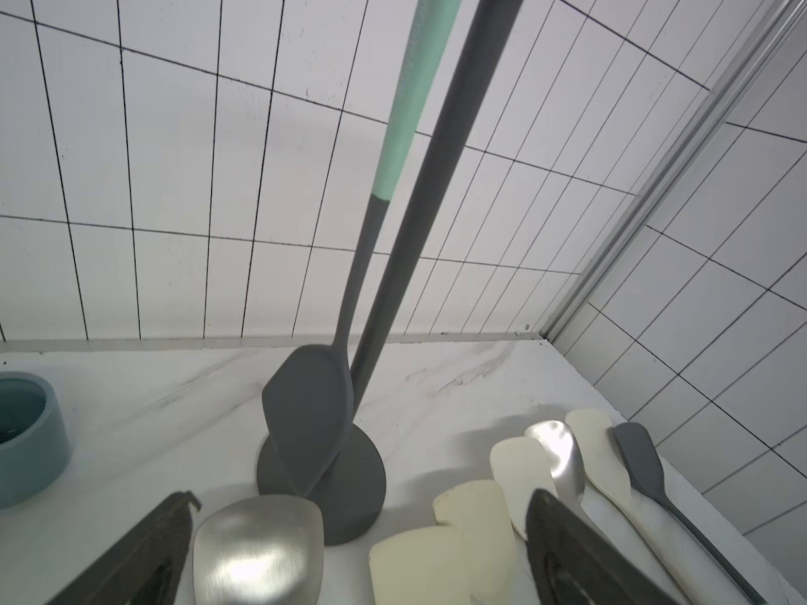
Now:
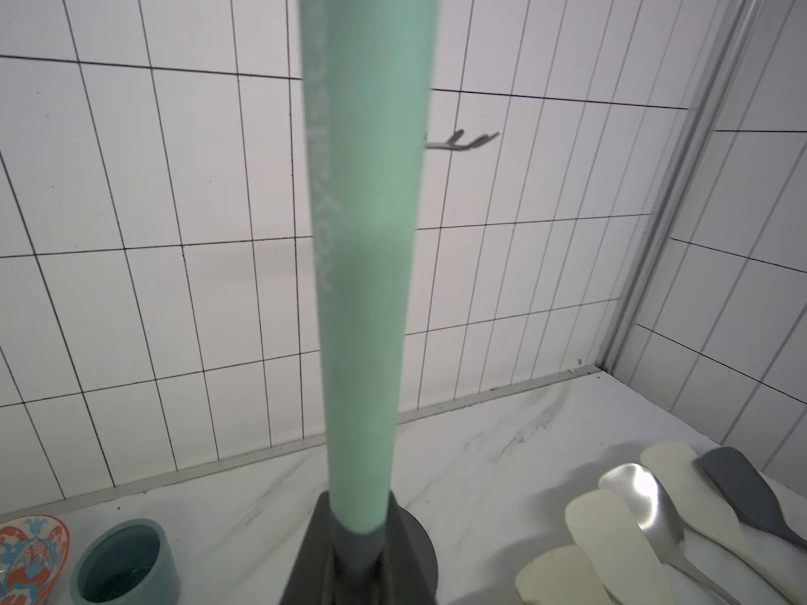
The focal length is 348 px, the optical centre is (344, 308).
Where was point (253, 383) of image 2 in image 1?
[193, 261]
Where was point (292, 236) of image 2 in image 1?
[269, 88]
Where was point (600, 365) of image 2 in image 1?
[544, 334]
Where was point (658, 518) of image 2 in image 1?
[568, 470]
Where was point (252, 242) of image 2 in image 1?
[217, 78]
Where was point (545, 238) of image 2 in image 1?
[537, 188]
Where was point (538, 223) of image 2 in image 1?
[535, 168]
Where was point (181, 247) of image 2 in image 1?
[119, 50]
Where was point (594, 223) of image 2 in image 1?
[586, 187]
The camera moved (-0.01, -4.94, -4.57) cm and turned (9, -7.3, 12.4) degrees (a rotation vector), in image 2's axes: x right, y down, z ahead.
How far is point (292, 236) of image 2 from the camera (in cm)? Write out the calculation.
In image 1: (269, 88)
Lens distortion: small, but non-square pixels can throw off triangulation
Estimated depth ≈ 42.9 cm
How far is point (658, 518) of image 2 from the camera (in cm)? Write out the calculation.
In image 1: (568, 470)
Lens distortion: small, but non-square pixels can throw off triangulation
Estimated depth ≈ 40.7 cm
